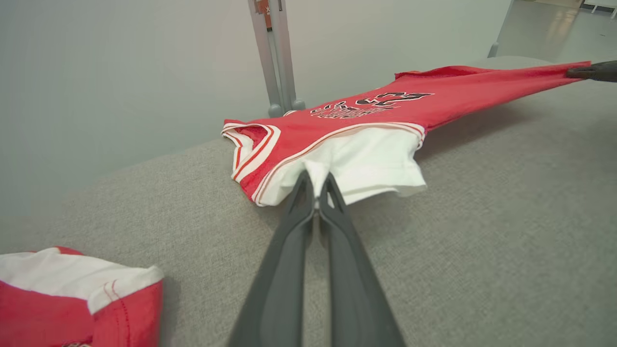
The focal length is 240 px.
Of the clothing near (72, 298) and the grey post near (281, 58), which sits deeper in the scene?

The grey post.

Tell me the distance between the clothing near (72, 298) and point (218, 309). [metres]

0.113 metres.

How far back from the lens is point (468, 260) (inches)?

6.9 inches.

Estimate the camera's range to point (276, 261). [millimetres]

64 millimetres.

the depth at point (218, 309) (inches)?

6.4 inches.

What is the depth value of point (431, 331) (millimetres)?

145 millimetres.

